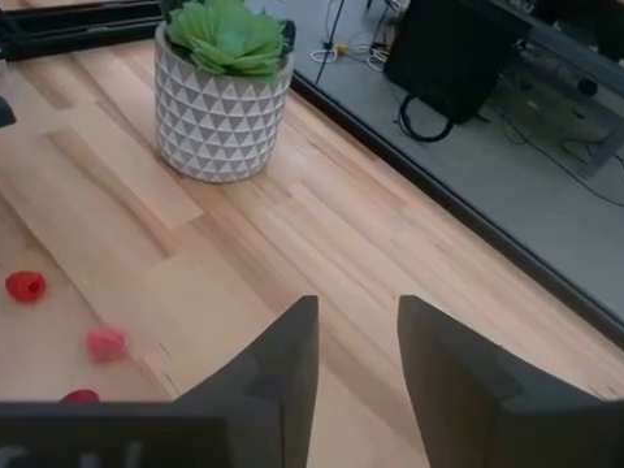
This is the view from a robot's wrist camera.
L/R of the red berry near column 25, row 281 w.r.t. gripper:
left
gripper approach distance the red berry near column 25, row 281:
19 cm
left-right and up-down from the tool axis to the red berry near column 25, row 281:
left 23 cm; down 9 cm
